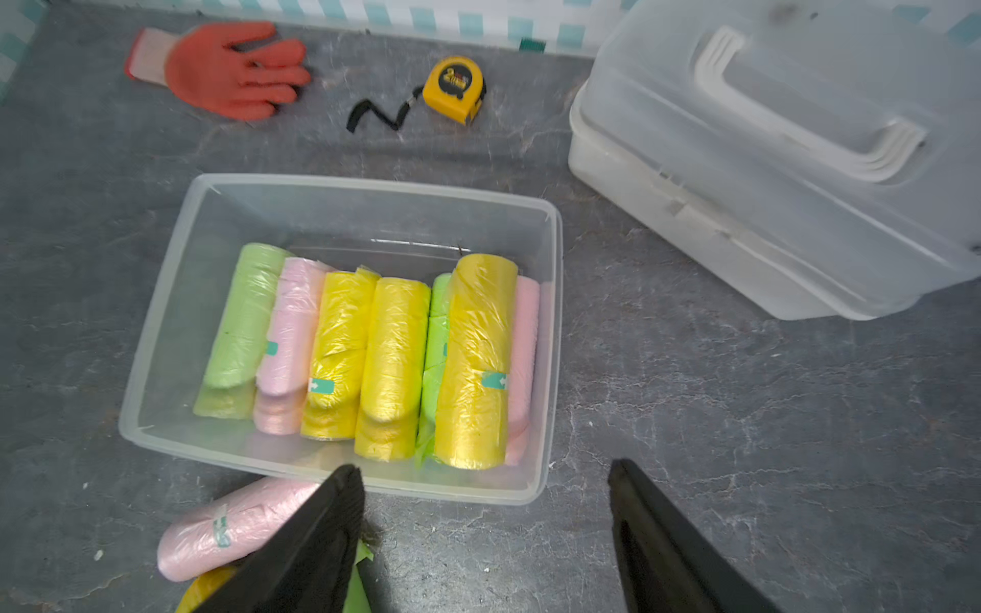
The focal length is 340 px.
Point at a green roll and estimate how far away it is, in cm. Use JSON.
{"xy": [226, 397], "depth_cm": 28.1}
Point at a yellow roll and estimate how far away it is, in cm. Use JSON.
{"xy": [471, 405], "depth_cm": 22.3}
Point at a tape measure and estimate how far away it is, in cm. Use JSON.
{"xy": [454, 90], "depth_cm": 36.1}
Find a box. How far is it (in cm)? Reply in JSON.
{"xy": [403, 228], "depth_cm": 33.4}
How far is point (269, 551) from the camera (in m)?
0.066
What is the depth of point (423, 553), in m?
0.293
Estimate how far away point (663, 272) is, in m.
0.332
